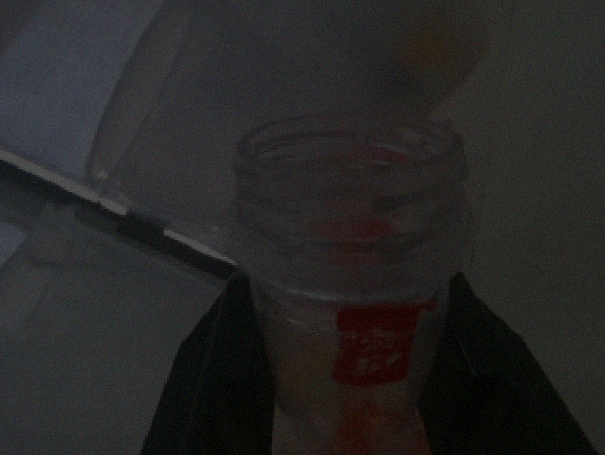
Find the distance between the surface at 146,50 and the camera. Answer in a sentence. I'd say 11.5 inches.
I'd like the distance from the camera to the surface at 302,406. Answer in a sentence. That's 2.6 inches.
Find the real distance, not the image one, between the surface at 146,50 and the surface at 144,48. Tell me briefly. Roughly 0.2 inches in a straight line.
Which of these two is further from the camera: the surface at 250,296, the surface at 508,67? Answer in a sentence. The surface at 508,67 is more distant.
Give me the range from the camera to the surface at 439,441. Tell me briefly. 2.7 inches from the camera.
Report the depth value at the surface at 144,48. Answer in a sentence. The camera is 11.6 inches from the surface at 144,48.
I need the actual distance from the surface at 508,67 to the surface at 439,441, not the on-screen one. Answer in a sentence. The distance is about 14.5 inches.
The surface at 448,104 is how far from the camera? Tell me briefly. 15.8 inches.
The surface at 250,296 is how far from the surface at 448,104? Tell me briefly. About 15.7 inches, straight-line.
